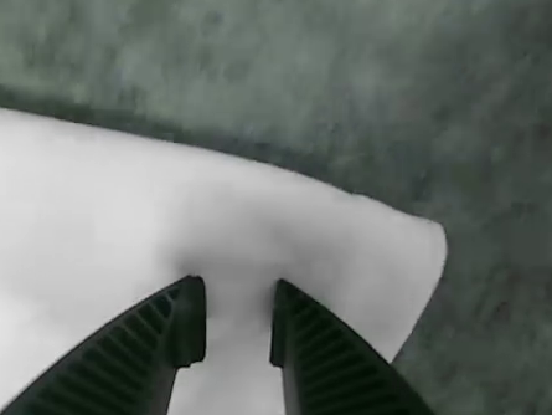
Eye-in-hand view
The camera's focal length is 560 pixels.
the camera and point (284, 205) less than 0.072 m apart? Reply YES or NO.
NO
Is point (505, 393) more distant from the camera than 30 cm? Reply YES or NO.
NO
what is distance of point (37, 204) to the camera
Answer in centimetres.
It's about 11.1 cm away.
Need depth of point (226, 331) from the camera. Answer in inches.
Somewhere near 4.9 in.
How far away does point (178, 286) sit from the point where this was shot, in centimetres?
That's 11.5 cm.
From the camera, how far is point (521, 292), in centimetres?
Point (521, 292) sits about 12.9 cm away.
